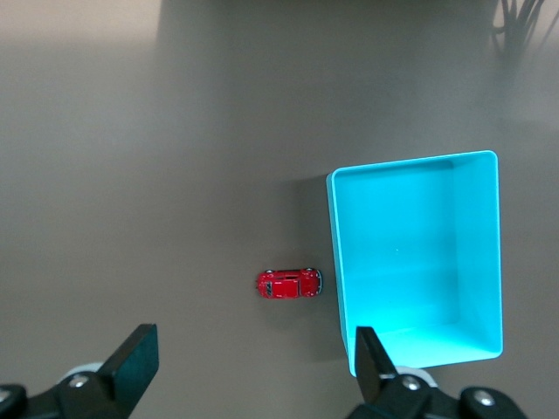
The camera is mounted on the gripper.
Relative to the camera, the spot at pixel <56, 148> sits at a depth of 54.2 cm.
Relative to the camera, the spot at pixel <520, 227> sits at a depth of 58.7 cm.
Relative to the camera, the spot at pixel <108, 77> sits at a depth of 53.1 cm.
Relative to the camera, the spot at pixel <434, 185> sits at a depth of 57.1 cm.
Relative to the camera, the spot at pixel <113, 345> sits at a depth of 58.5 cm.
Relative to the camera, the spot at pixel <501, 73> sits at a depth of 55.3 cm.
